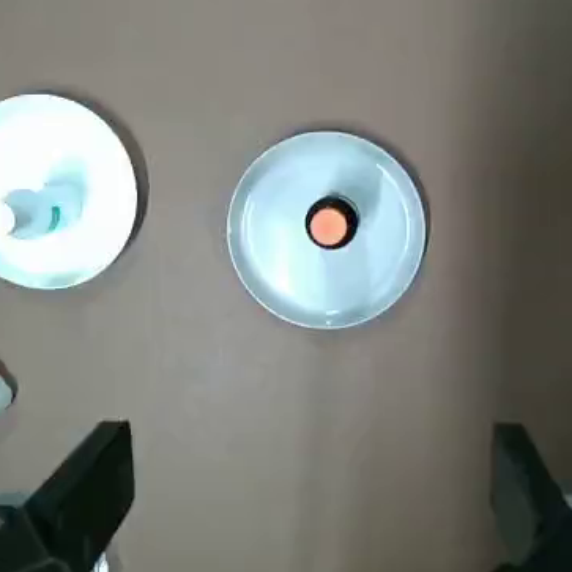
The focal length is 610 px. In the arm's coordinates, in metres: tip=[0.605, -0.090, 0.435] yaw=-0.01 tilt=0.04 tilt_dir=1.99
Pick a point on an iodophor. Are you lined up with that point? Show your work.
Iodophor: pixel (331, 221)
Spot straight below the gripper: (355, 249)
Gap right in the image ≈ -0.016 m
Gap up in the image ≈ 0.033 m
Image right, in the arm's axes = (cos(yaw), sin(yaw)) = (cos(-0.01), sin(-0.01)) = (1.000, -0.010)
Image up, in the arm's axes = (-sin(yaw), cos(yaw)) = (0.010, 1.000)
Move = gap right × image right + gap up × image up = -0.016 × (1.000, -0.010) + 0.033 × (0.010, 1.000) = (-0.016, 0.033) m
Goal = tip + move = (0.605, -0.090) + (-0.016, 0.033) = (0.589, -0.057) m
Distance to move = √((-0.016)² + 0.033²) = 0.037 m
Lined up (within 0.02 m)? 0.037 ≥ 0.02, so no
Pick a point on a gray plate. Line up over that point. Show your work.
Gray plate: pixel (268, 257)
Spot straight below the gripper: (355, 249)
Gap right in the image ≈ -0.084 m
Gap up in the image ≈ -0.008 m
Image right, in the arm's axes = (cos(yaw), sin(yaw)) = (cos(-0.01), sin(-0.01)) = (1.000, -0.010)
Image up, in the arm's axes = (-sin(yaw), cos(yaw)) = (0.010, 1.000)
Move = gap right × image right + gap up × image up = -0.084 × (1.000, -0.010) + (-0.008) × (0.010, 1.000) = (-0.084, -0.007) m
Goal = tip + move = (0.605, -0.090) + (-0.084, -0.007) = (0.521, -0.097) m
Distance to move = √((-0.084)² + (-0.007)²) = 0.084 m
Lined up to begin with (within 0.02 m)? 0.084 ≥ 0.02, so no
